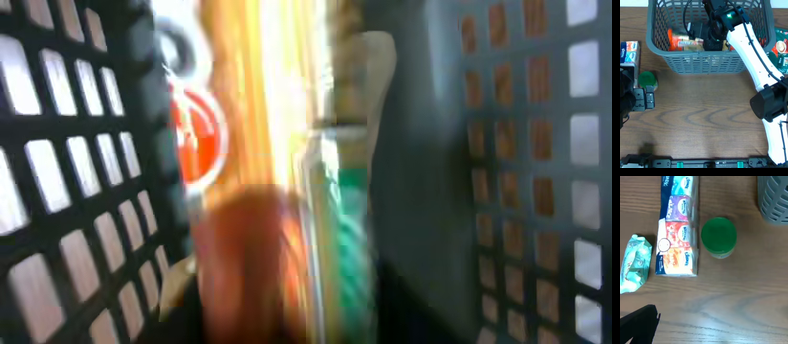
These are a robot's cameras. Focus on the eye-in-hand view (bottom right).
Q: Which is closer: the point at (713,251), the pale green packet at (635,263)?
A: The point at (713,251)
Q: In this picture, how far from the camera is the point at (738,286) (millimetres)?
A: Approximately 337 mm
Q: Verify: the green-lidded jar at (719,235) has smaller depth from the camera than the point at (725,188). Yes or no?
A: Yes
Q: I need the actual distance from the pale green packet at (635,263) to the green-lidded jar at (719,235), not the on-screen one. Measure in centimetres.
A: Approximately 18.5 cm
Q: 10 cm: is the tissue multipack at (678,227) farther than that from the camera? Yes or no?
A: Yes
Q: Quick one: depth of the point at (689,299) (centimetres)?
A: Approximately 35.0 cm
